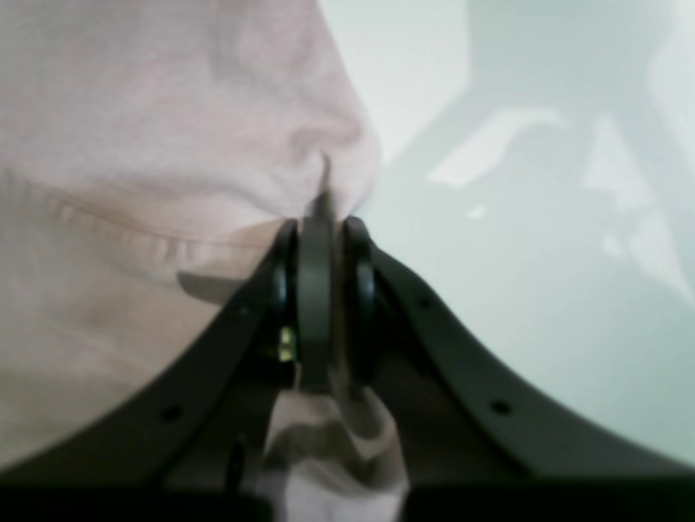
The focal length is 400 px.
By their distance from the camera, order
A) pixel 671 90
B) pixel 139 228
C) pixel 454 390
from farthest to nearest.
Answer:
pixel 139 228
pixel 671 90
pixel 454 390

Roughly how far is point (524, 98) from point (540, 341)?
0.062m

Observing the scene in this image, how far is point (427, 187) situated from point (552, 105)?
3.4cm

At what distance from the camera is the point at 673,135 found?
0.296 ft

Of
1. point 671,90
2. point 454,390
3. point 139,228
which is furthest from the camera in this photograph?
point 139,228

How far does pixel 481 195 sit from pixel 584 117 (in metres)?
0.028

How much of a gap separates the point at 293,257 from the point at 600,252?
0.076 m

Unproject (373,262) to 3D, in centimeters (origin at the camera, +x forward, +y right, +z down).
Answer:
(9.7, 0.6, 0.0)

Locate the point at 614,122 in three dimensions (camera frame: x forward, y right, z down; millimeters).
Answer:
(92, 60, -31)

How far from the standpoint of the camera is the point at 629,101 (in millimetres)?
90

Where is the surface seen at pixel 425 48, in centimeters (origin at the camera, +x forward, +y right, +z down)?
(10.0, 1.9, -5.3)

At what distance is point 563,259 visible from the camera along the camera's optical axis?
10.3 cm

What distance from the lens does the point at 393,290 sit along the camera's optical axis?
3.46 inches

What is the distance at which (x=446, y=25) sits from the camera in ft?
0.318

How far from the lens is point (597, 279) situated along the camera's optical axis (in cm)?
10.1

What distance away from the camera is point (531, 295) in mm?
107

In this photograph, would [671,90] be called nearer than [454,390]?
No

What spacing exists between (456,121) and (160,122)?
0.280 ft

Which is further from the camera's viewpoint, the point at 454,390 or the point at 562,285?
the point at 562,285

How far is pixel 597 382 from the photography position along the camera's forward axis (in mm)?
108

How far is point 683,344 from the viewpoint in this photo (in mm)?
99
